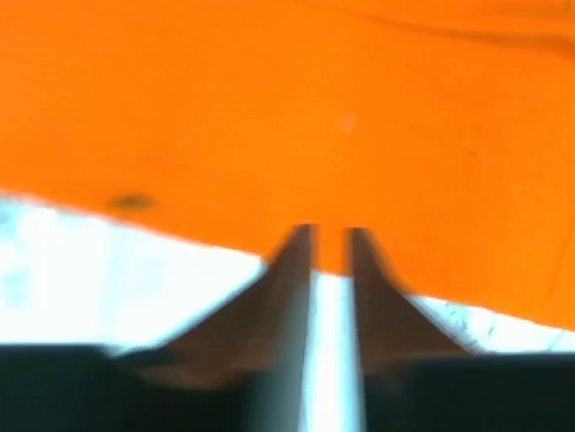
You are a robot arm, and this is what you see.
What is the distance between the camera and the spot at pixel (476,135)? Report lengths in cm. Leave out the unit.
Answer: 24.7
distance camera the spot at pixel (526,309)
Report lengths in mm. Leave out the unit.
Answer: 272
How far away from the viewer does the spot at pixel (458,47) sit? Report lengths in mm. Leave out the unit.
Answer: 232
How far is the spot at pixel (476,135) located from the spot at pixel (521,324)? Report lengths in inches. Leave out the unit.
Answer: 3.8
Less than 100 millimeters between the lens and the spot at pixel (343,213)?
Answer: No
